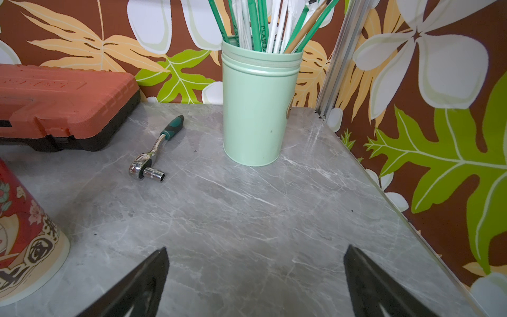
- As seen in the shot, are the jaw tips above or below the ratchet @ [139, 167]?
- The jaw tips appear below the ratchet @ [139, 167] in the shot.
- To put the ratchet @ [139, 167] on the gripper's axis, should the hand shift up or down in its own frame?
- The gripper should go down.
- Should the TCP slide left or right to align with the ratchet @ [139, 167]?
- It's left for the ratchet @ [139, 167].
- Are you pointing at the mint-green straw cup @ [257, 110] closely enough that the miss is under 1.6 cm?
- No.
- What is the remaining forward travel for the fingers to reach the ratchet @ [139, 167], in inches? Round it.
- Estimated 6 in.
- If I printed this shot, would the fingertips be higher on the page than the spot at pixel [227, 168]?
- No.
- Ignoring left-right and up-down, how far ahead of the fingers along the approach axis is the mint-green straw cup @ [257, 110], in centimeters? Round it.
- Close to 17 cm.
